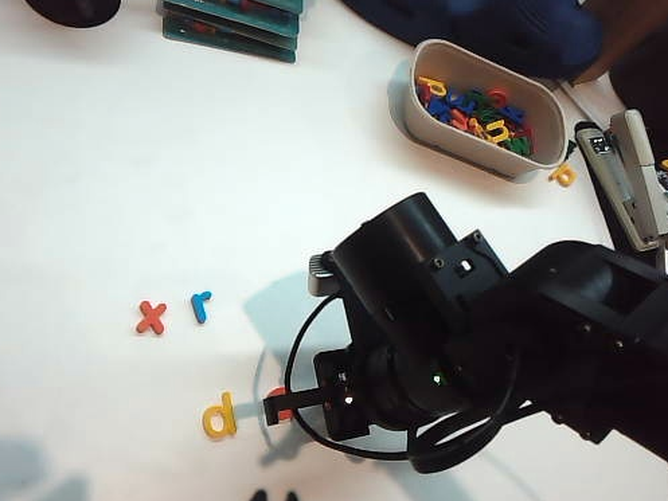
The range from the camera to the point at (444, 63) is 663 mm.
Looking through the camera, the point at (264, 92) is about 596 mm away.
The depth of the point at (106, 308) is 456 mm.
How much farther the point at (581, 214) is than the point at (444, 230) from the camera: 389 mm.
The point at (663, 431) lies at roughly 227 mm from the camera.
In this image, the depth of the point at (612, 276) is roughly 260 mm.
